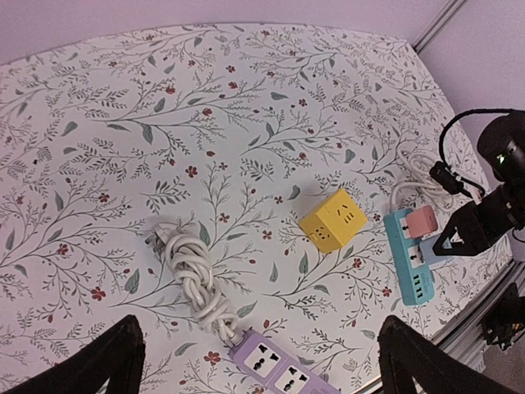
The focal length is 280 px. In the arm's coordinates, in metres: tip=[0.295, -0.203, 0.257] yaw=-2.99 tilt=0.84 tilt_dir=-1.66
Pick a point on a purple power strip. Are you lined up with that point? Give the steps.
Purple power strip: pixel (263, 360)
Spot straight below the gripper: (210, 309)
Gap right in the picture ≈ 0.066 m
Gap up in the picture ≈ -0.064 m
Picture right, in the arm's axes = (cos(yaw), sin(yaw)) = (cos(-2.99), sin(-2.99)) = (-0.989, -0.151)
Picture up, in the arm's axes = (-sin(yaw), cos(yaw)) = (0.151, -0.989)
Move = gap right × picture right + gap up × picture up = 0.066 × (-0.989, -0.151) + (-0.064) × (0.151, -0.989) = (-0.075, 0.053) m
New position = tip + move = (0.295, -0.203) + (-0.075, 0.053) = (0.220, -0.150) m
Distance to move = √((-0.075)² + 0.053²) = 0.092 m
Lined up (within 0.02 m)? 0.092 ≥ 0.02, so no
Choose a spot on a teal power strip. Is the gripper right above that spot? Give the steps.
Teal power strip: pixel (414, 277)
Spot straight below the gripper: (210, 309)
Gap right in the picture ≈ 0.312 m
Gap up in the picture ≈ 0.032 m
Picture right, in the arm's axes = (cos(yaw), sin(yaw)) = (cos(-2.99), sin(-2.99)) = (-0.989, -0.151)
Picture up, in the arm's axes = (-sin(yaw), cos(yaw)) = (0.151, -0.989)
Move = gap right × picture right + gap up × picture up = 0.312 × (-0.989, -0.151) + 0.032 × (0.151, -0.989) = (-0.304, -0.079) m
New position = tip + move = (0.295, -0.203) + (-0.304, -0.079) = (-0.009, -0.282) m
Distance to move = √((-0.304)² + (-0.079)²) = 0.314 m
Lined up (within 0.02 m)? 0.314 ≥ 0.02, so no
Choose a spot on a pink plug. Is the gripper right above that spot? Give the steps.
Pink plug: pixel (422, 222)
Spot straight below the gripper: (210, 309)
Gap right in the picture ≈ 0.310 m
Gap up in the picture ≈ 0.113 m
Picture right, in the arm's axes = (cos(yaw), sin(yaw)) = (cos(-2.99), sin(-2.99)) = (-0.989, -0.151)
Picture up, in the arm's axes = (-sin(yaw), cos(yaw)) = (0.151, -0.989)
Move = gap right × picture right + gap up × picture up = 0.310 × (-0.989, -0.151) + 0.113 × (0.151, -0.989) = (-0.290, -0.159) m
New position = tip + move = (0.295, -0.203) + (-0.290, -0.159) = (0.005, -0.362) m
Distance to move = √((-0.290)² + (-0.159)²) = 0.331 m
Lined up (within 0.02 m)? 0.331 ≥ 0.02, so no
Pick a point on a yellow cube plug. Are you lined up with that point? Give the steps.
Yellow cube plug: pixel (336, 219)
Spot straight below the gripper: (210, 309)
Gap right in the picture ≈ 0.152 m
Gap up in the picture ≈ 0.109 m
Picture right, in the arm's axes = (cos(yaw), sin(yaw)) = (cos(-2.99), sin(-2.99)) = (-0.989, -0.151)
Picture up, in the arm's axes = (-sin(yaw), cos(yaw)) = (0.151, -0.989)
Move = gap right × picture right + gap up × picture up = 0.152 × (-0.989, -0.151) + 0.109 × (0.151, -0.989) = (-0.134, -0.131) m
New position = tip + move = (0.295, -0.203) + (-0.134, -0.131) = (0.161, -0.334) m
Distance to move = √((-0.134)² + (-0.131)²) = 0.187 m
Lined up (within 0.02 m)? 0.187 ≥ 0.02, so no
